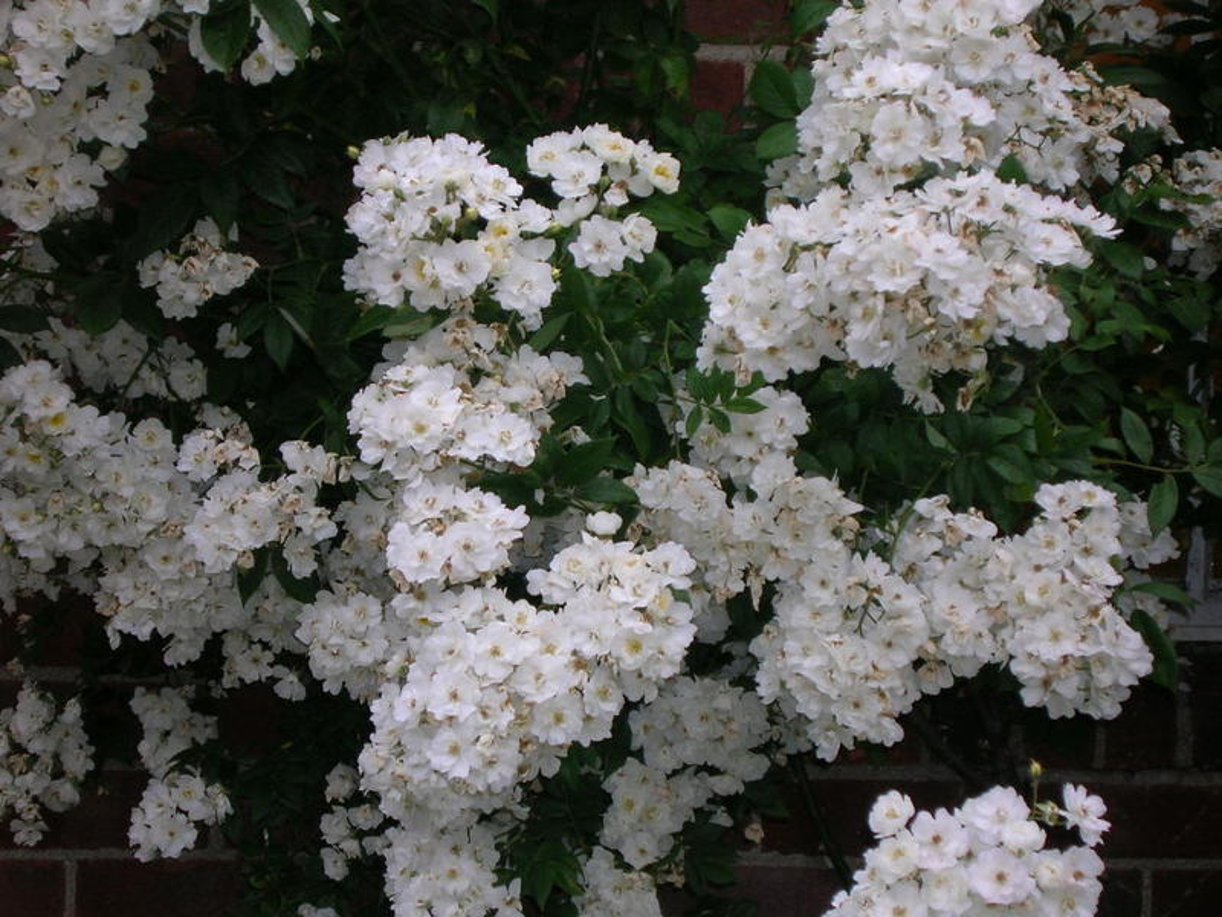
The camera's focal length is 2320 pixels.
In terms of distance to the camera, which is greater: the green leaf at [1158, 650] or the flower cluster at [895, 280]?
The green leaf
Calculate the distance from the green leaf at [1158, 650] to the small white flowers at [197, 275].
0.92m
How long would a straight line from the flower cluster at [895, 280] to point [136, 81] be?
0.72m
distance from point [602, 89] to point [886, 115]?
0.45m
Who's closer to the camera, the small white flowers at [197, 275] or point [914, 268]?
Point [914, 268]
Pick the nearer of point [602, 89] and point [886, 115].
Point [886, 115]
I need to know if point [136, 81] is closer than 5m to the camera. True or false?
True
